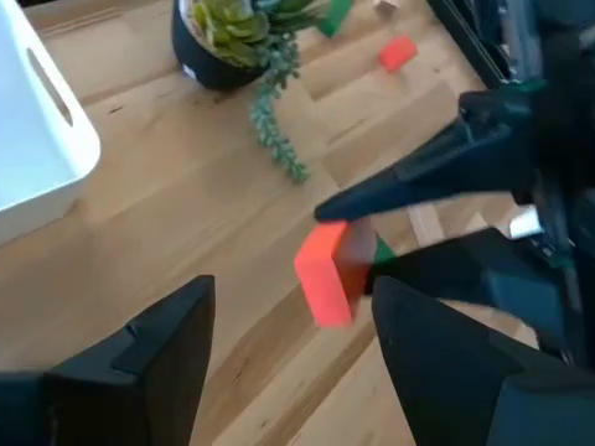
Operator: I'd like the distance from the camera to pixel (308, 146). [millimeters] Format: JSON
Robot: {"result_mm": 416}
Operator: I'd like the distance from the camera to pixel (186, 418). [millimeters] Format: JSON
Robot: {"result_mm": 79}
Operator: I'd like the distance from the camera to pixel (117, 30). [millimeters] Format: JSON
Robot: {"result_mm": 343}
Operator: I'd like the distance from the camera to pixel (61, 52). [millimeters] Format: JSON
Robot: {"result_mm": 311}
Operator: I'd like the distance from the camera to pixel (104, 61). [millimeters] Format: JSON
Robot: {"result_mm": 328}
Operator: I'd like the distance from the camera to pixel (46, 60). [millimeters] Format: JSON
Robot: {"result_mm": 228}
